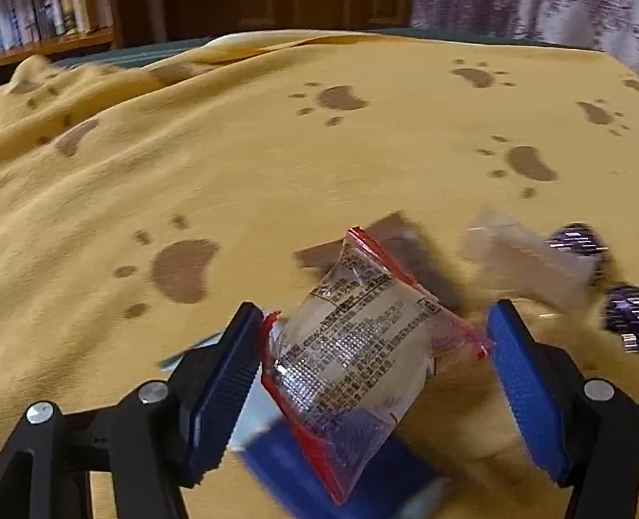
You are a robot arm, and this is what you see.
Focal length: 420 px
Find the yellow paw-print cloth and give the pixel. x=313, y=159
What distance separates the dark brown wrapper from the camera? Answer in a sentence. The depth is 216 mm.
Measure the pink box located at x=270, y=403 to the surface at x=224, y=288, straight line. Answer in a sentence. I can't see the pink box here.
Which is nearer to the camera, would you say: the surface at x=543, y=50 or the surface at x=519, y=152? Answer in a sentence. The nearer one is the surface at x=519, y=152.
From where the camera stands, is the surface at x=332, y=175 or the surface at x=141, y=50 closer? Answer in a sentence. The surface at x=332, y=175 is closer to the camera.
